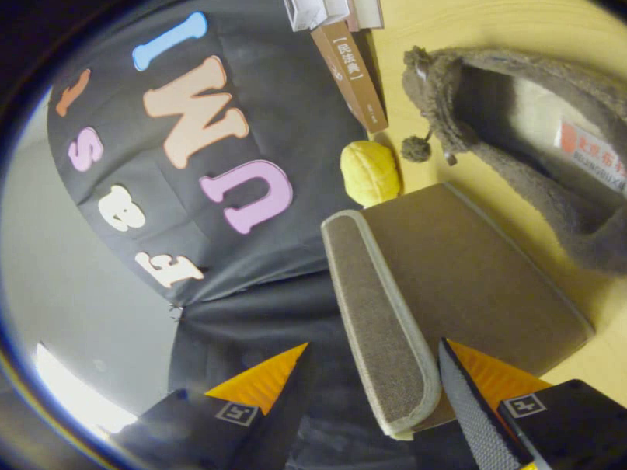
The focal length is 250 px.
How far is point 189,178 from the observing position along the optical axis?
3.117 feet

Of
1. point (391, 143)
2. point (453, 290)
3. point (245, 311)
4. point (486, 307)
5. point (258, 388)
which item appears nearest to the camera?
point (258, 388)

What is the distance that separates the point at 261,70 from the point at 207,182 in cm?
52.9

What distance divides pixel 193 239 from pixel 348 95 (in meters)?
1.032

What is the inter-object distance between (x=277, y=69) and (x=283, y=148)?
343 mm

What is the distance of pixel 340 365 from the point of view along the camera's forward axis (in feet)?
2.506

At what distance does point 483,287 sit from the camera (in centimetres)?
15.4

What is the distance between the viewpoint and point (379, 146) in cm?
49.1

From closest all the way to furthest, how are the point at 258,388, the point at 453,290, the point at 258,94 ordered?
the point at 258,388
the point at 453,290
the point at 258,94

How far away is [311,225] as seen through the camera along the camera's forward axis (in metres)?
1.117

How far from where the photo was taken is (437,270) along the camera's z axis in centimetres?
18.2

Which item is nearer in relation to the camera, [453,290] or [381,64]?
[453,290]

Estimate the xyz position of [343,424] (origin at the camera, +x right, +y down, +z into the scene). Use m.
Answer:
(0.042, 0.657, 0.569)

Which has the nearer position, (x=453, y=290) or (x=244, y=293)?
(x=453, y=290)

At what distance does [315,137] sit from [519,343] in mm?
900

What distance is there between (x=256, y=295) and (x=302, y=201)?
0.573 m

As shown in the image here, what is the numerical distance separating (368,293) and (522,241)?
0.162 metres

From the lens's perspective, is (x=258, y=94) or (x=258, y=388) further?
(x=258, y=94)

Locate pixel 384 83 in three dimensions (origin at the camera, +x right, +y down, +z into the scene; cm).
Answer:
(10.4, -31.1, 36.4)

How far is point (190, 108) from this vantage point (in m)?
0.745

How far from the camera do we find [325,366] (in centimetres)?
77.9

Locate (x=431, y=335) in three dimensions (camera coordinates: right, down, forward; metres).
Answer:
(0.073, 0.076, 0.140)

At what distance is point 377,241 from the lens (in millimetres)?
231
